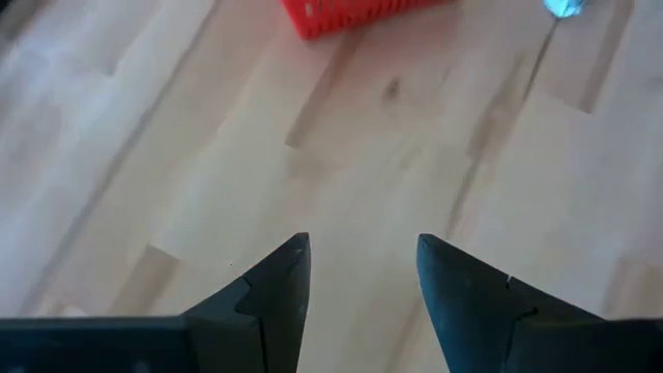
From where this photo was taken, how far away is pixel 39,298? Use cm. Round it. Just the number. 20
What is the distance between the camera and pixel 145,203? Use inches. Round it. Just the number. 8
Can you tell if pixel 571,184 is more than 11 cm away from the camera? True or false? True
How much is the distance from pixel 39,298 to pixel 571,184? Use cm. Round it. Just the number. 34
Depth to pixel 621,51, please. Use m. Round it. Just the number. 0.23
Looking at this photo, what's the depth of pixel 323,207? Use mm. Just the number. 213
